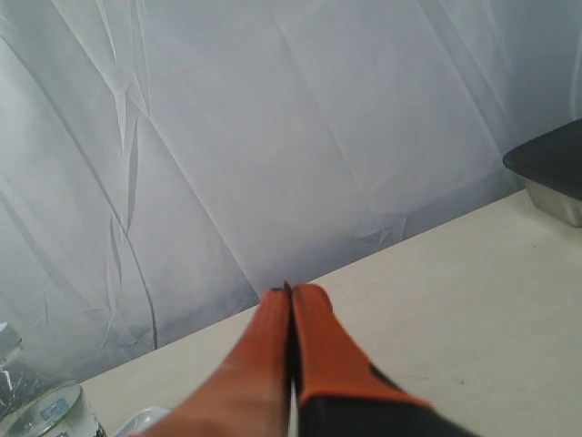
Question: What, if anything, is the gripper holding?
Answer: Nothing visible

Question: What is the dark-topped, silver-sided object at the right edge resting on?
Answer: The pale table surface

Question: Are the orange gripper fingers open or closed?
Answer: The gripper looks closed, with its fingers together.

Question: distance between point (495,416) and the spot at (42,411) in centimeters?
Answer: ~36.2 centimeters.

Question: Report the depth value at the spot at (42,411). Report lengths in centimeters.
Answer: ~37.2 centimeters.

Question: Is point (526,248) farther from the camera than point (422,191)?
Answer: No.

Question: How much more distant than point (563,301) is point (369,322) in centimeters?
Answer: ~11.4 centimeters.

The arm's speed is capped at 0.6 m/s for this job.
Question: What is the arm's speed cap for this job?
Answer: 0.6 m/s

